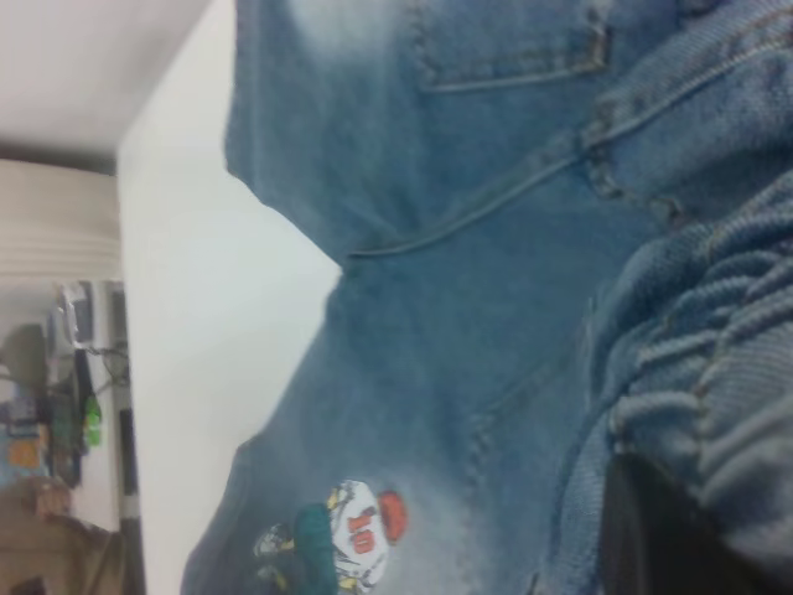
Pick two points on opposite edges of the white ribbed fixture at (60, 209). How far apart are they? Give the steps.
Real span ≈ 15.9 cm
Endpoints: (60, 167), (60, 279)
Span in the image = 279 - 167 = 112 px
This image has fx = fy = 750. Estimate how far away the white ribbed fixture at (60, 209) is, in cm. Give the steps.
Distance from the camera = focal length · real span / span in the image = 750 · 15.9 / 112 = 106.5 cm
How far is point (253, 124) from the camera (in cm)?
49.7
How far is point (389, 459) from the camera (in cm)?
37.4
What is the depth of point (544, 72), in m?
0.265
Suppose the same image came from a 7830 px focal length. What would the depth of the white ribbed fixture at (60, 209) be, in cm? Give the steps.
Distance from the camera = focal length · real span / span in the image = 7830 · 15.9 / 112 = 1111.6 cm
